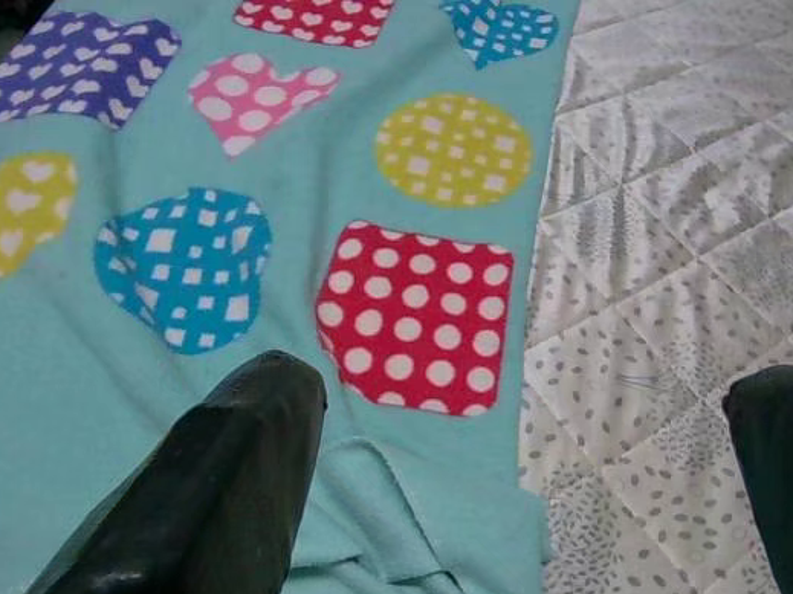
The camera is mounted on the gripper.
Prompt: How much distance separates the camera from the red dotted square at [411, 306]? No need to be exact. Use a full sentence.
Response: From where the picture was taken, the red dotted square at [411, 306] is about 45 centimetres away.

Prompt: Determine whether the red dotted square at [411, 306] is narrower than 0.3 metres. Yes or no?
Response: Yes.

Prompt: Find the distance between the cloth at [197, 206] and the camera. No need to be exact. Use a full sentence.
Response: The cloth at [197, 206] sits 46 centimetres from the camera.

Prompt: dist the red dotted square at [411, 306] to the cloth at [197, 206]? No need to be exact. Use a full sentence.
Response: A string stretched from the red dotted square at [411, 306] to the cloth at [197, 206] would measure 18 centimetres.

